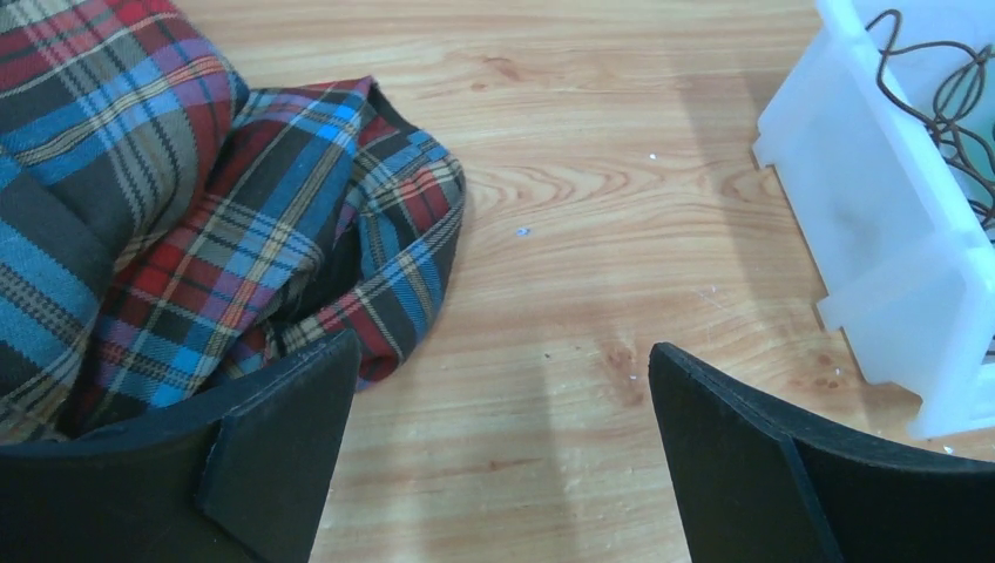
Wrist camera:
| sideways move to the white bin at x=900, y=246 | right: 0.150 metres |
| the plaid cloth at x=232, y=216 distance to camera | 0.176 metres |
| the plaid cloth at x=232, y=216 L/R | left |
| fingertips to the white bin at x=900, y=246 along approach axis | 0.055 metres |
